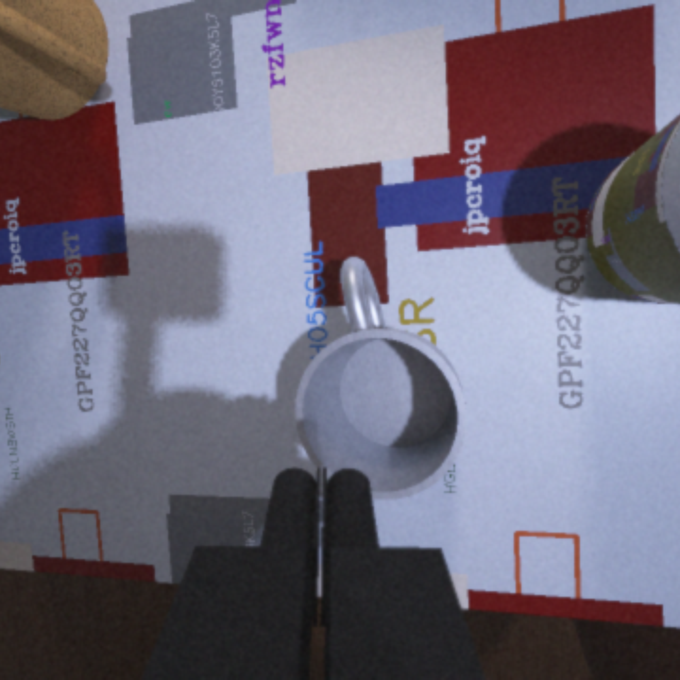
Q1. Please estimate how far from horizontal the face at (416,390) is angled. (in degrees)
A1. 0°

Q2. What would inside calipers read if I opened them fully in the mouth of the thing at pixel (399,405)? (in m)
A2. 0.068 meters

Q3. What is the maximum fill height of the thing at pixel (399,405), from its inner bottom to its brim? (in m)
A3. 0.057 meters

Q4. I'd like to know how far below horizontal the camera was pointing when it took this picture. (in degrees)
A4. 76°

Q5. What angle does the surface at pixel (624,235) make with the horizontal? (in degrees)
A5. 90°

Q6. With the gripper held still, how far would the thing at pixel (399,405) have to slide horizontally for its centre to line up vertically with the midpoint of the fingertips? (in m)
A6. 0.012 meters

